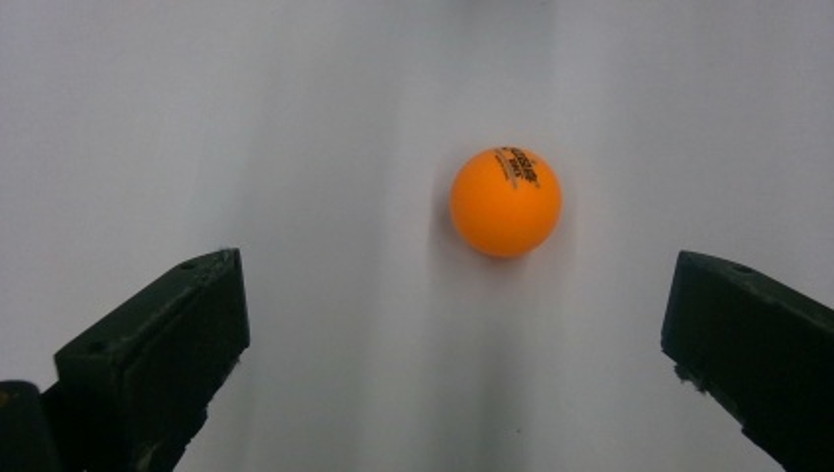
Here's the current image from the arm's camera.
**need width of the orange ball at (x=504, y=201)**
3.8cm

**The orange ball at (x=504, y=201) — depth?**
14.0cm

